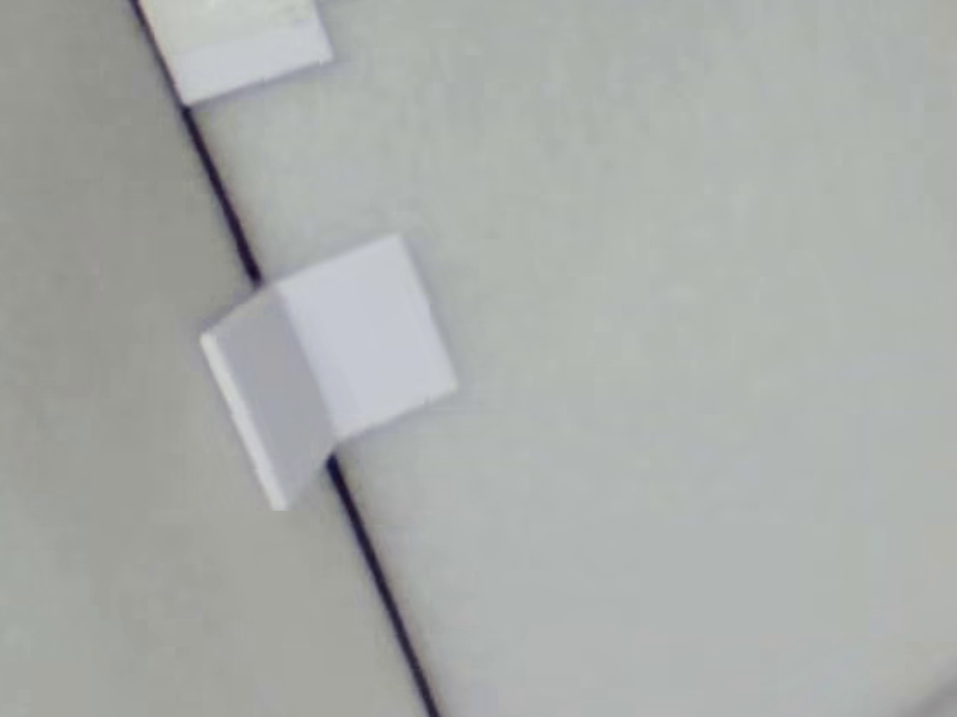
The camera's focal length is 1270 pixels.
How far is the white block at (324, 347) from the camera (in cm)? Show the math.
Real span: about 7.4 cm
Endpoints: (293, 276), (361, 432)
Span in pixels = sqrt((361 - 293)^2 + (432 - 276)^2) = 170 px
Depth = focal length * real span / span in pixels = 1270 * 7.4 / 170 = 55.3 cm
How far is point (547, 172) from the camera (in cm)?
55.7
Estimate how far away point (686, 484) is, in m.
0.609
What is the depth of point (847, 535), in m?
0.644
